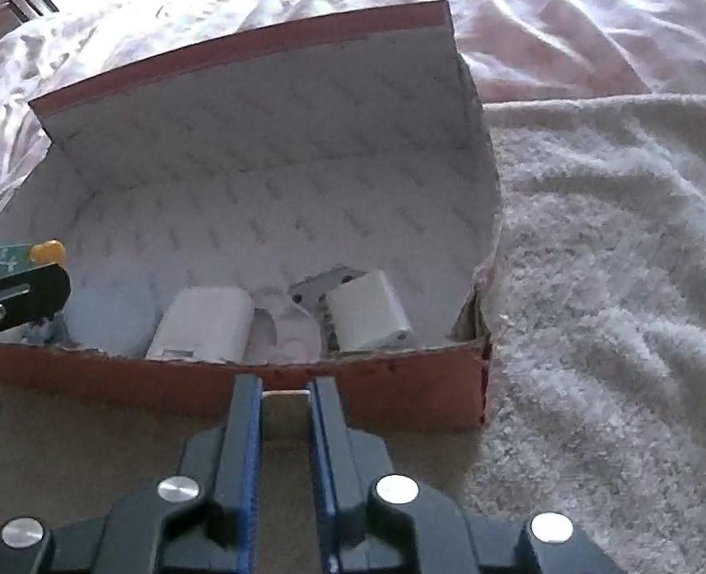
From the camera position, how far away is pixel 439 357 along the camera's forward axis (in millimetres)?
140

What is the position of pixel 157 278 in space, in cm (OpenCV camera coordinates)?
(-10.5, -0.4, 25.9)

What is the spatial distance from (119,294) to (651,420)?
0.263m

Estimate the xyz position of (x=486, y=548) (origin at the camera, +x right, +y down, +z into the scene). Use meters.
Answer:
(0.023, 0.041, 0.071)

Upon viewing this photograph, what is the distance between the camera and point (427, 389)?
6.04 inches

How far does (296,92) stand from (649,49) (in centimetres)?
26.0

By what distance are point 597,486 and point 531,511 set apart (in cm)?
2.5

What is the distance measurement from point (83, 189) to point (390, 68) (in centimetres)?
23.9

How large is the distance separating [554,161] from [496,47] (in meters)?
0.153

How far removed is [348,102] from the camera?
10.15 inches

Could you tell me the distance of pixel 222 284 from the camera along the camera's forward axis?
0.244m

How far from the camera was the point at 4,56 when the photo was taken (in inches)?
23.25

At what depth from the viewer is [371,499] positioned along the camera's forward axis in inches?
3.06

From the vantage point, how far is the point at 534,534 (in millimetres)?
69

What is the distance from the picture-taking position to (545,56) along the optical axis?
0.325 m

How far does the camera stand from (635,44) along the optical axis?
29.8cm

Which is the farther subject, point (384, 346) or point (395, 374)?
point (384, 346)

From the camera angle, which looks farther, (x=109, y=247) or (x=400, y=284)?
(x=109, y=247)

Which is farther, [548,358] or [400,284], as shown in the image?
[400,284]

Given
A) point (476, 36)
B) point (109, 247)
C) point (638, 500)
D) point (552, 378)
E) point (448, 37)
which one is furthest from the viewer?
point (476, 36)

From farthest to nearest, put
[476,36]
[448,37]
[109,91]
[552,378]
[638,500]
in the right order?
[476,36], [109,91], [448,37], [552,378], [638,500]

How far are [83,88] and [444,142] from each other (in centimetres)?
22.1

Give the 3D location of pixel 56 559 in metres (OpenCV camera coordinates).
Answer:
(-0.043, 0.043, 0.059)
